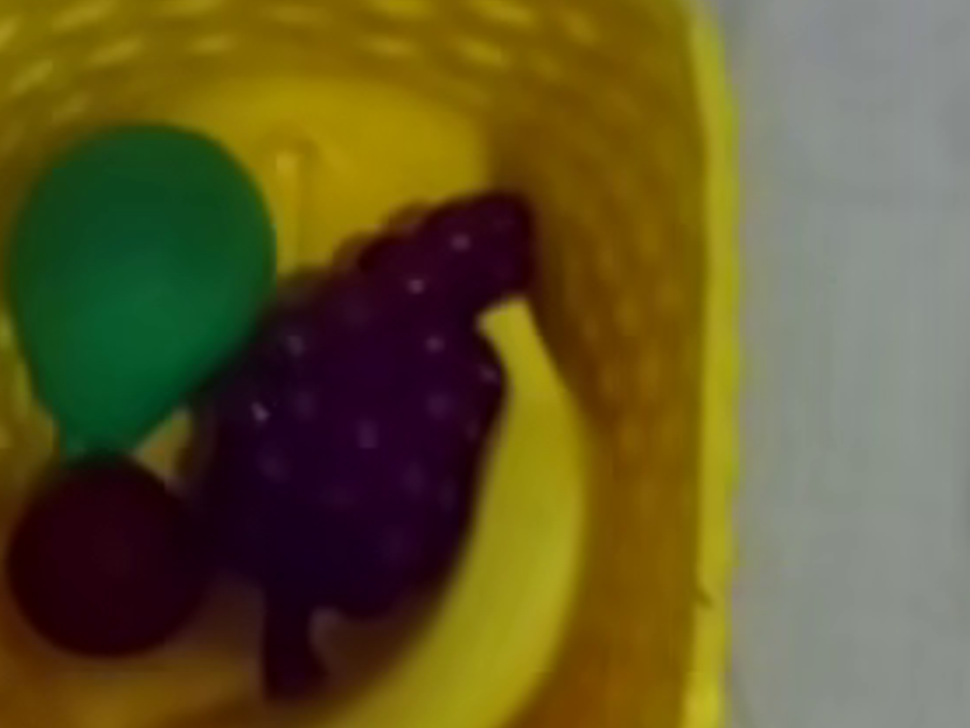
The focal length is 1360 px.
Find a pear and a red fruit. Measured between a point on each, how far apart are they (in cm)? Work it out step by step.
Pear: pixel (134, 267), depth ≈ 30.4 cm
Red fruit: pixel (99, 554), depth ≈ 32.1 cm
Gap in the image plane ≈ 6.8 cm
Depth gap = 32.1 − 30.4 = 1.7 cm
Total distance = √(gap in the image plane² + depth gap²) = √(6.8² + 1.7²) = 7.0 cm
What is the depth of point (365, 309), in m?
0.318
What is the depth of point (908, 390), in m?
0.382
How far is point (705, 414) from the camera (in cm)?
26.1
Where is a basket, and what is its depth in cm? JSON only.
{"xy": [677, 302], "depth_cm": 27.2}
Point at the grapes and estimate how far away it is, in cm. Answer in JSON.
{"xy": [365, 425], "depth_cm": 31.7}
